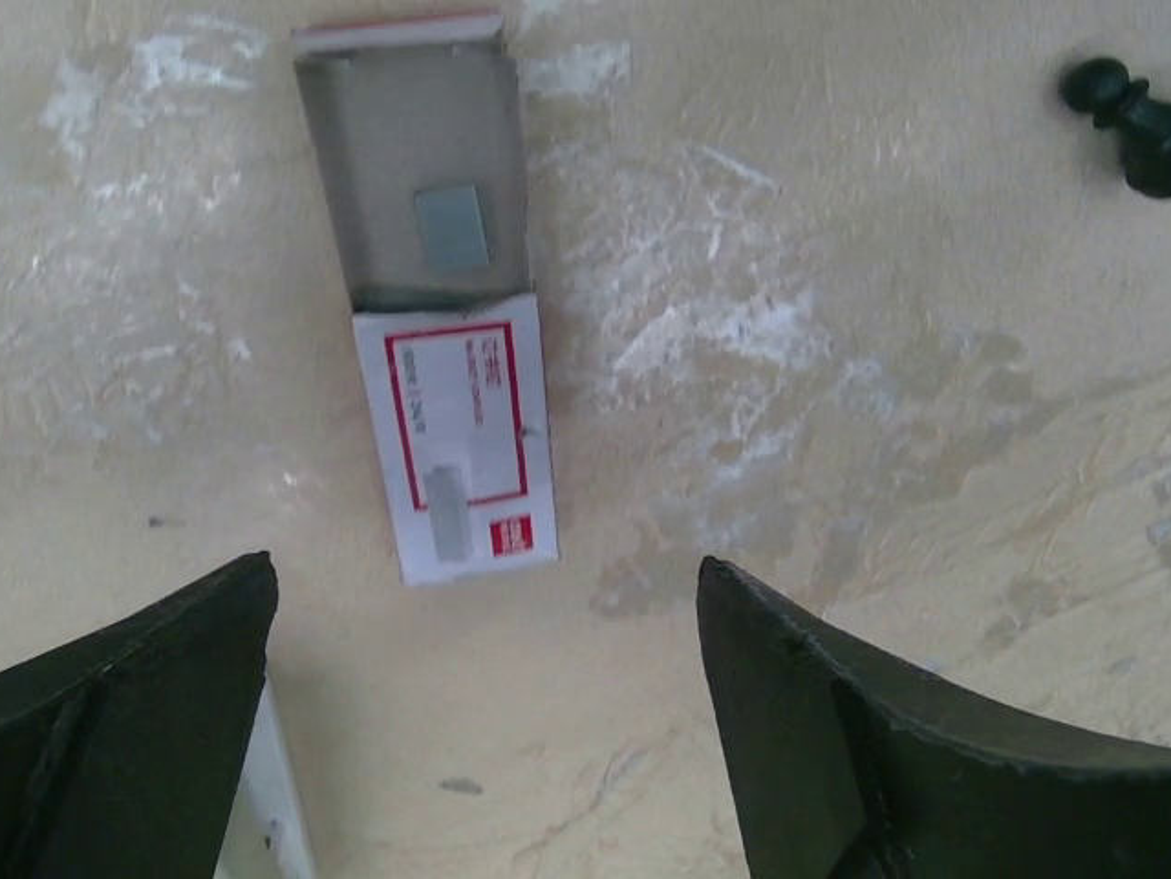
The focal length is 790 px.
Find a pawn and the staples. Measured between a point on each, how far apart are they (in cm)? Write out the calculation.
Pawn: pixel (1159, 125), depth ≈ 15.8 cm
Staples: pixel (451, 229), depth ≈ 15.8 cm
Gap in the image plane ≈ 14.5 cm
Depth gap = 15.8 − 15.8 = 0.0 cm
Distance = √(gap in the image plane² + depth gap²) = √(14.5² + 0.0²) = 14.5 cm
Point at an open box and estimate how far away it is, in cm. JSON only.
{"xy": [463, 440], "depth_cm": 17.5}
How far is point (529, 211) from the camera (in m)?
0.165
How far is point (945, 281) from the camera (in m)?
0.182
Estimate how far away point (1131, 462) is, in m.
0.213
